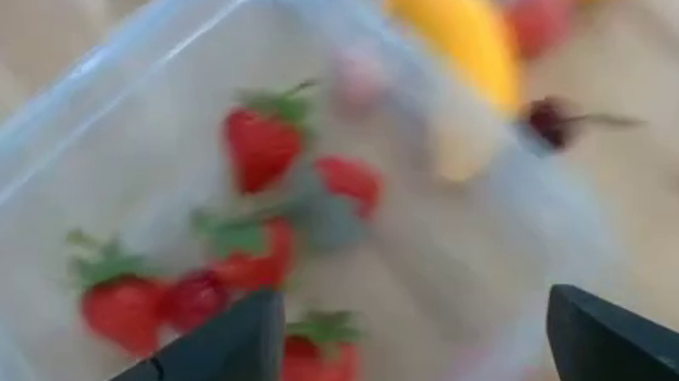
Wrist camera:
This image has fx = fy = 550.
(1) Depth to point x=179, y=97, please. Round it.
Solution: About 26 centimeters.
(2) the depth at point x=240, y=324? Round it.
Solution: About 9 centimeters.
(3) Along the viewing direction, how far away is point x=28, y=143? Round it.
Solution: About 26 centimeters.
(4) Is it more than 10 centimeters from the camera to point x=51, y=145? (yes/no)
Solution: Yes.
